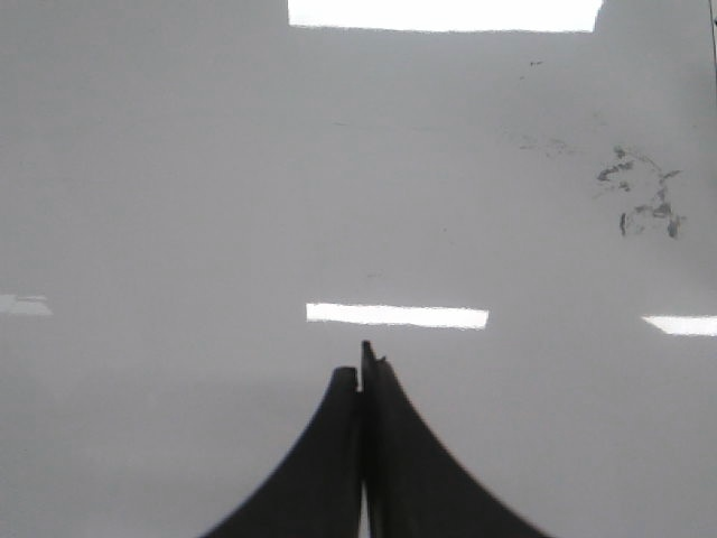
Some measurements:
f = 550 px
### sideways move needed to align with the board at (x=169, y=168)?
Left 12.2 centimetres

### In the approach direction, what's the distance between the fingertips and the board at (x=169, y=168)?
Approximately 24.8 centimetres

